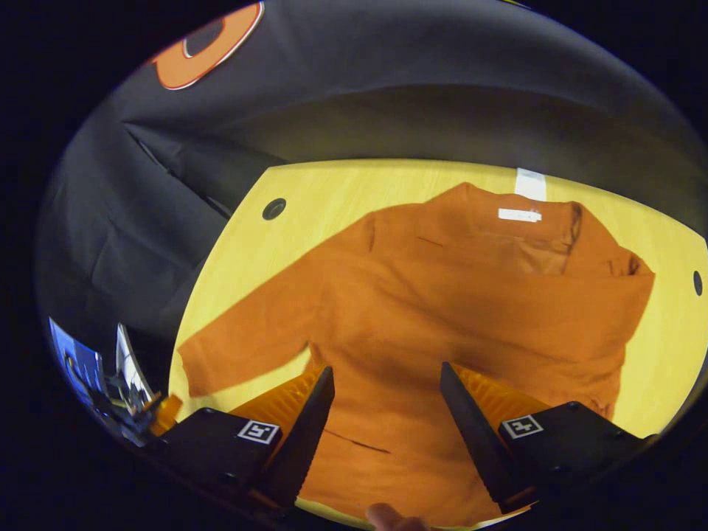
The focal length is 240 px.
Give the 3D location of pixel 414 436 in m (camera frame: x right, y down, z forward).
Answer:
(0.054, 0.199, 0.177)

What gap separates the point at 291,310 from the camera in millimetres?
310

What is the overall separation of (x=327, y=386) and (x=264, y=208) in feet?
1.361

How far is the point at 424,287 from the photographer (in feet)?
0.789

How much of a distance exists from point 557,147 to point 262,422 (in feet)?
1.326

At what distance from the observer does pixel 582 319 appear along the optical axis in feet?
0.493

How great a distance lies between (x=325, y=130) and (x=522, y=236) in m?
0.331

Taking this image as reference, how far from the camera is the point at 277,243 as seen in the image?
15.01 inches

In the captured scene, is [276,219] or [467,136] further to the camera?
[276,219]

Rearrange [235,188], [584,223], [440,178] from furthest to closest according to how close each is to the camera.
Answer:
[235,188] → [440,178] → [584,223]

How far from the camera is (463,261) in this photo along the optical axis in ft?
0.760

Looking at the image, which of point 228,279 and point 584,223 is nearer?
point 584,223

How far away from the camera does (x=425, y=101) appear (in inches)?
7.83

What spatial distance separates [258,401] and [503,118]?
35.7 centimetres

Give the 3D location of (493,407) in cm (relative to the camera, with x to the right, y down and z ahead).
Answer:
(6.0, 7.3, 7.4)

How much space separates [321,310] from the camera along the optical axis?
0.951 ft

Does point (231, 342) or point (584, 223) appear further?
point (231, 342)

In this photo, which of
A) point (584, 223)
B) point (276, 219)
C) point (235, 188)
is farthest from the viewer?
point (235, 188)

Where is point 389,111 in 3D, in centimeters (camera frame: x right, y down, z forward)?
(3.7, -22.1, 23.7)

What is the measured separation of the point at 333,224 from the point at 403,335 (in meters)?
0.212

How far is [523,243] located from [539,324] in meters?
0.111

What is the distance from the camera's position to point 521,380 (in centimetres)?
16.0

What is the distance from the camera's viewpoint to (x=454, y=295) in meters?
0.225
